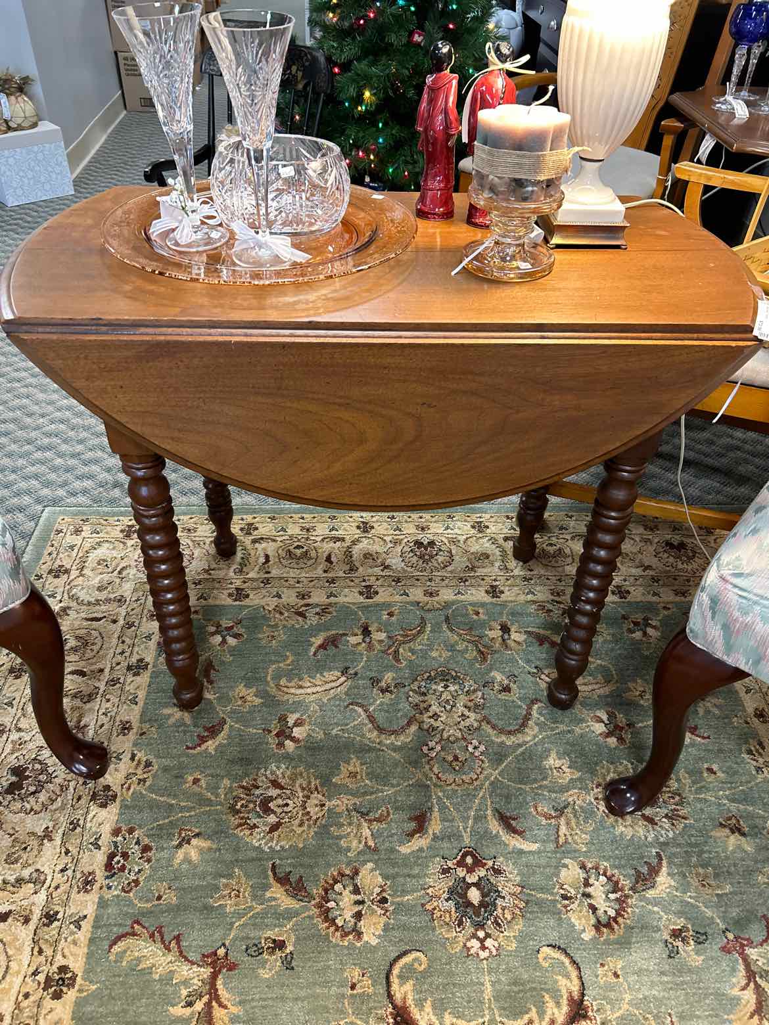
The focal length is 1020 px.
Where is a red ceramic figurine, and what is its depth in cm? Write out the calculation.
Location: (487, 100)
Endpoints: (468, 223), (497, 42)
Size in pixels = √((497 - 468)² + (223 - 42)²) = 183 px
Physical size ≈ 21.5 cm
Depth = focal length · physical size / size in pixels = 1020 · 21.5 / 183 = 119.8 cm
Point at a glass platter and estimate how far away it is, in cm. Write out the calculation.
Location: (219, 267)
Endpoints: (104, 245), (415, 232)
Size in pixels = √((415 - 104)² + (245 - 232)²) = 311 px
Physical size ≈ 36.4 cm
Depth = focal length · physical size / size in pixels = 1020 · 36.4 / 311 = 119.4 cm
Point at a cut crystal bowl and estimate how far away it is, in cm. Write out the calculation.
Location: (289, 184)
Endpoints: (211, 175), (349, 190)
Size in pixels = √((349 - 211)² + (190 - 175)²) = 139 px
Physical size ≈ 17.0 cm
Depth = focal length · physical size / size in pixels = 1020 · 17.0 / 139 = 124.7 cm
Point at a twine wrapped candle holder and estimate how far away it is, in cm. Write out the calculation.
Location: (517, 188)
Endpoints: (505, 280), (527, 108)
Size in pixels = √((527 - 505)² + (280 - 108)²) = 173 px
Physical size ≈ 19.0 cm
Depth = focal length · physical size / size in pixels = 1020 · 19.0 / 173 = 112.0 cm
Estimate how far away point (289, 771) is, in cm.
131.8
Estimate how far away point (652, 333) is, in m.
1.062
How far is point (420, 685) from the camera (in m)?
1.442
